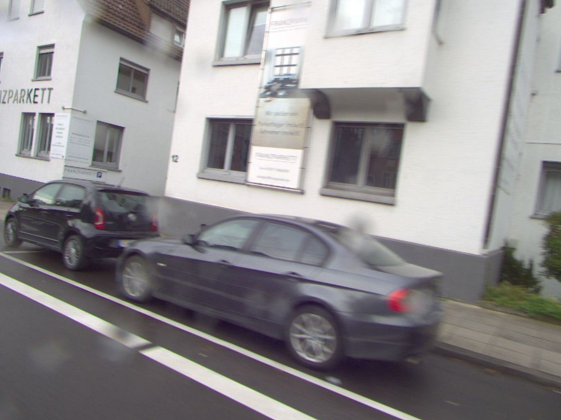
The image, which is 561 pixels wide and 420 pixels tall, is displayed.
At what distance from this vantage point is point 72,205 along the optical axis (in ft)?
22.7

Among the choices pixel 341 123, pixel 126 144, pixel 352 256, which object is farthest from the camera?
pixel 126 144

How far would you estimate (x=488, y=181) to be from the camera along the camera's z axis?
7.49 meters

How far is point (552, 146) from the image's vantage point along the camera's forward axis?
36.3ft

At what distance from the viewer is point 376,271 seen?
3.89m

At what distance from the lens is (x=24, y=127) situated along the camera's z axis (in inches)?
712

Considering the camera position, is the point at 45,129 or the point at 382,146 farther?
the point at 45,129

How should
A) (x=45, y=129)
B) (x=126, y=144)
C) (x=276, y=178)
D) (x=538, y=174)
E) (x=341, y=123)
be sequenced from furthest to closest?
(x=45, y=129)
(x=126, y=144)
(x=538, y=174)
(x=276, y=178)
(x=341, y=123)

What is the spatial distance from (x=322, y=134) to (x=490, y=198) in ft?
12.6

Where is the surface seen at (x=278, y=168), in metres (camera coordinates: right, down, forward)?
(-0.06, -1.00, 10.06)

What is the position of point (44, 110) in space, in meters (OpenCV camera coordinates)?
(-9.79, -4.00, 16.84)

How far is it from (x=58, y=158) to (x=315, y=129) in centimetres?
1151

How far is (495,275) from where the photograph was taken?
28.6 ft

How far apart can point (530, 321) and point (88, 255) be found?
7.46 metres

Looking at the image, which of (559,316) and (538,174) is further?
(538,174)

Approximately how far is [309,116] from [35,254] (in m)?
6.42

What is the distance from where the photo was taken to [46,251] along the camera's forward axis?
8.20 m

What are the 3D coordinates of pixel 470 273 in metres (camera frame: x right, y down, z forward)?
(3.54, 1.12, 7.50)

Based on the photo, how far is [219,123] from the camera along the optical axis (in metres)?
11.5

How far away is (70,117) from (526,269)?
1601 cm

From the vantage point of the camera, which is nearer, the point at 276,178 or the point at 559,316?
the point at 559,316

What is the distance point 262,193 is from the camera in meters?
10.4

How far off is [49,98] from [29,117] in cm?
242
